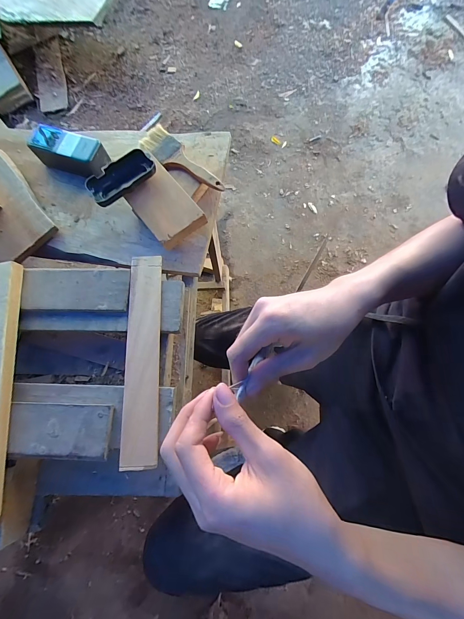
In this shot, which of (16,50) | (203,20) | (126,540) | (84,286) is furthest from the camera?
(203,20)

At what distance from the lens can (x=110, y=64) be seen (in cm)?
141.3

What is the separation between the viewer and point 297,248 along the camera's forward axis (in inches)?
46.97

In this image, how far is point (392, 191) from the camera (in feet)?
4.086

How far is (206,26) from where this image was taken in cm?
149.6

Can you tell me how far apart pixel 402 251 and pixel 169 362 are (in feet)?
1.115

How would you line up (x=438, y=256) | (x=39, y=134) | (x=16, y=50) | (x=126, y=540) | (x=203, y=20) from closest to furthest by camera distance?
(x=438, y=256)
(x=39, y=134)
(x=126, y=540)
(x=16, y=50)
(x=203, y=20)

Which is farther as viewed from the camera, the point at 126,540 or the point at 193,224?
the point at 126,540

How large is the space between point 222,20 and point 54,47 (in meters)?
0.866

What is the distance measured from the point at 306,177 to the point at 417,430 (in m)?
1.220

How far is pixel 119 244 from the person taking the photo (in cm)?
50.1

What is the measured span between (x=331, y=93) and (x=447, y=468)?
5.493 ft

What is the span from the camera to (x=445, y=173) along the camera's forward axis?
1.260m

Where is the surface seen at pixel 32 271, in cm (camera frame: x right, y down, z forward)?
(-30.7, -5.8, 43.5)

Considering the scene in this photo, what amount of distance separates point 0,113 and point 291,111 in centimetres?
135.6

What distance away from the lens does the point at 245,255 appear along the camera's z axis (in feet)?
3.901

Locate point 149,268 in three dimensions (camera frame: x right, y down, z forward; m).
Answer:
(-0.127, -0.063, 0.437)

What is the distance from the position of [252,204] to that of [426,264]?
104.8 centimetres

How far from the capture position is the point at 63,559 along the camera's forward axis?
88.6cm

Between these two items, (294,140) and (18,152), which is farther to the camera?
(294,140)

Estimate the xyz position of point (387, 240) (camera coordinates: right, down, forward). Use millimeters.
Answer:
(660, -292, 1198)

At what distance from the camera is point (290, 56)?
1453 millimetres

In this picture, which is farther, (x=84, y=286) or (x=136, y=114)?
(x=136, y=114)
